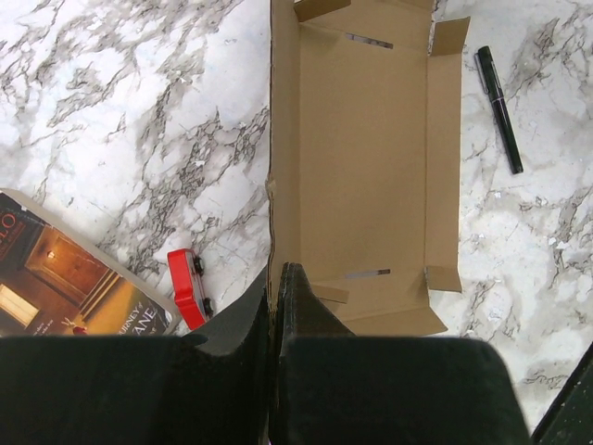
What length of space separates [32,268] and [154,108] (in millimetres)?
182

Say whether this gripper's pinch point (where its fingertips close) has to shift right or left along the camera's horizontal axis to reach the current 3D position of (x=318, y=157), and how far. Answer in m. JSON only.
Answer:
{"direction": "right", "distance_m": 0.022}

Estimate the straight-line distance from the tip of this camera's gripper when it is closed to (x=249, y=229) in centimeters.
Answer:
19.8

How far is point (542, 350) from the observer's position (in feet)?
1.10

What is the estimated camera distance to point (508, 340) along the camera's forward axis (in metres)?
0.34

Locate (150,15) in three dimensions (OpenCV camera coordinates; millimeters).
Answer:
(-151, -215, 364)

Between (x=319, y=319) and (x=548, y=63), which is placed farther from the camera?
(x=548, y=63)

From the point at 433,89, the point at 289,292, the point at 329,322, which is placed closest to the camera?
the point at 329,322

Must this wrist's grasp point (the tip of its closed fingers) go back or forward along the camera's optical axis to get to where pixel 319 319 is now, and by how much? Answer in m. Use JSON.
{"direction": "back", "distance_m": 0.061}

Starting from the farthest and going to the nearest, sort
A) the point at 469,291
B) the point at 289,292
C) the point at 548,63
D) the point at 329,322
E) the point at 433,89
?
the point at 548,63, the point at 469,291, the point at 433,89, the point at 289,292, the point at 329,322

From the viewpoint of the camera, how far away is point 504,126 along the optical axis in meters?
0.35

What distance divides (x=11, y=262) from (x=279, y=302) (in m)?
0.33

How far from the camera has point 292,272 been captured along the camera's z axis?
13.1 cm

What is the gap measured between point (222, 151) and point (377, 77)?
0.513 ft

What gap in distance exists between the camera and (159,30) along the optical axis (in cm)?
36.3

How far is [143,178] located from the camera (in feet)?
1.14

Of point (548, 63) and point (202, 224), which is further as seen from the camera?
point (548, 63)

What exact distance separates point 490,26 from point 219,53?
279 millimetres

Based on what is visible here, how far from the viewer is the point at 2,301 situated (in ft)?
1.03

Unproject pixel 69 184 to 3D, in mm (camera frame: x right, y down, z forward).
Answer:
(-221, -41, 344)

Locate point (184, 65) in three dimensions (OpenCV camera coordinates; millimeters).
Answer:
(-115, -161, 359)

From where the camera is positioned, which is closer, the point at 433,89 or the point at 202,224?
the point at 433,89

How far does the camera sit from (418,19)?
29.8 cm

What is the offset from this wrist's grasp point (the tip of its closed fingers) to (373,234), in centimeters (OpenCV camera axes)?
(7.0, -1.3, 15.8)

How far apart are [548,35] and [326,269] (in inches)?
13.28

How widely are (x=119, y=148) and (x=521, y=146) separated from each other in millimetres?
394

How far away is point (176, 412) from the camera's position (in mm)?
33
